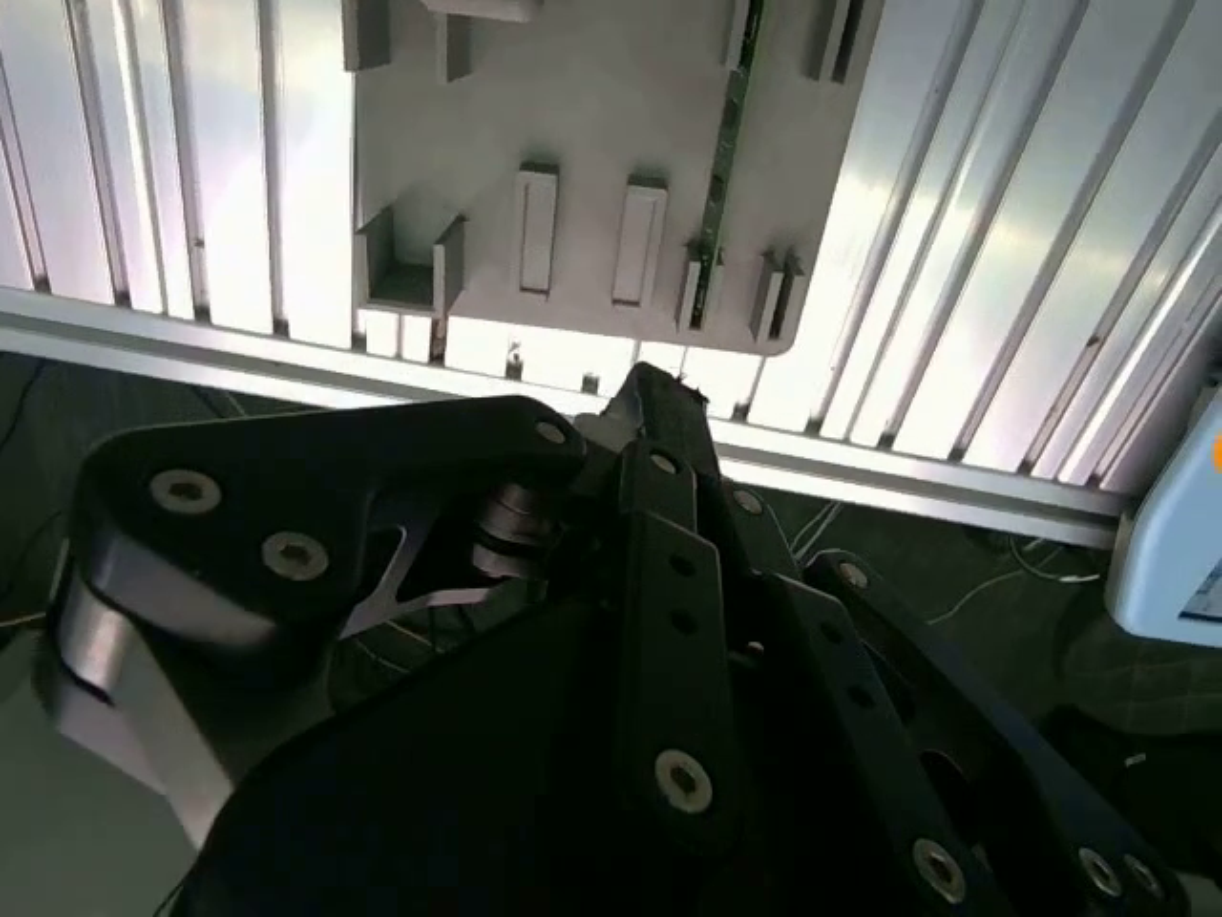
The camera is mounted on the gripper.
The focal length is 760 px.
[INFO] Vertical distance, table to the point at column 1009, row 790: 292 mm.
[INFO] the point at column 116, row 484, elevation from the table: 293 mm.
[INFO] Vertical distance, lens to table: 349 mm.
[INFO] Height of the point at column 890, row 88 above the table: 0 mm.
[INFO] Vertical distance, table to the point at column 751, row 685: 285 mm.
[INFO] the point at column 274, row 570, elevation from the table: 296 mm.
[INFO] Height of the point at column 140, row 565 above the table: 299 mm.
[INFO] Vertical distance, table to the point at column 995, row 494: 0 mm.
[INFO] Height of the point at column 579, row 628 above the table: 286 mm.
